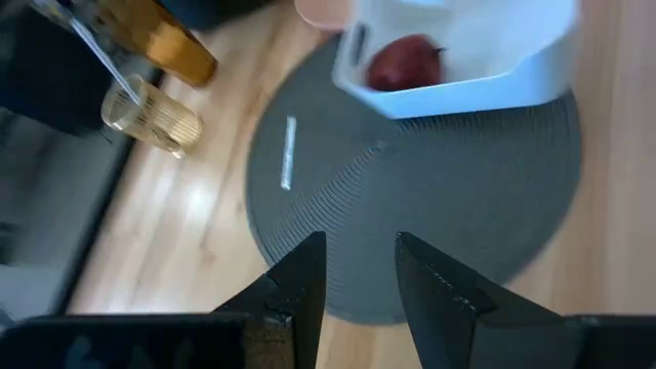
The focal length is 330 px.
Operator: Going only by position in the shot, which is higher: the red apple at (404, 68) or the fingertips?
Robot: The red apple at (404, 68)
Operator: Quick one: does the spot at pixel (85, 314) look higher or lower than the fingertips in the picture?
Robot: Lower
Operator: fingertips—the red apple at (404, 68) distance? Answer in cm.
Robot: About 25.6 centimetres
